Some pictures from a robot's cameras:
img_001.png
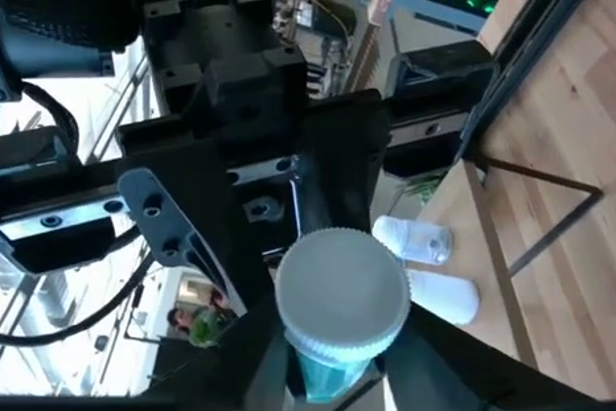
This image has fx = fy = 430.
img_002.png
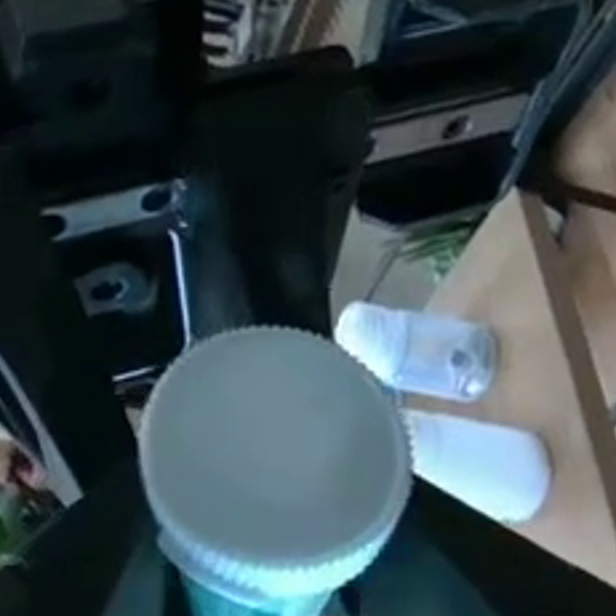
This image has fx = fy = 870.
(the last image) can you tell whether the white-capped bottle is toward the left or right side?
Right

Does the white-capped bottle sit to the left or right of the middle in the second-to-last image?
Right

